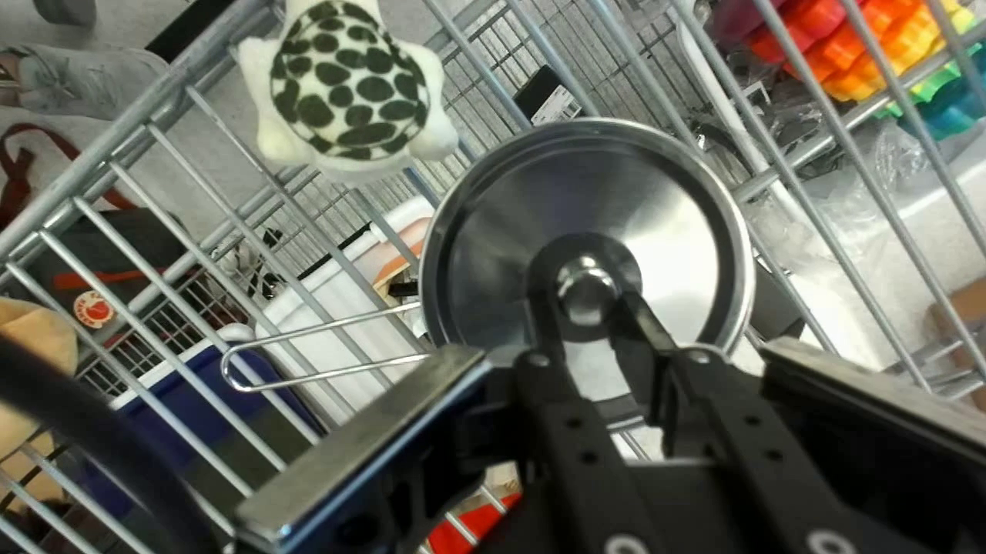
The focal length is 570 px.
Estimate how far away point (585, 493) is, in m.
0.082
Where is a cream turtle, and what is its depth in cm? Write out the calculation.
Pixel: (350, 89)
Edges: (257, 109), (440, 62)
Size in pixels = sqrt((440 - 257)^2 + (109 - 62)^2) = 189 px
Real size ≈ 5.6 cm
Distance from the camera = focal length * real size / size in pixels = 570 * 5.6 / 189 = 16.9 cm
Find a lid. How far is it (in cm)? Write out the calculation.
Pixel: (590, 203)
Edges: (429, 234), (745, 234)
Size in pixels = 745 - 429 = 316 px
Real size ≈ 9.7 cm
Distance from the camera = focal length * real size / size in pixels = 570 * 9.7 / 316 = 17.5 cm
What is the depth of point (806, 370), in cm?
11.9
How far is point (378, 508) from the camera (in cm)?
8.8
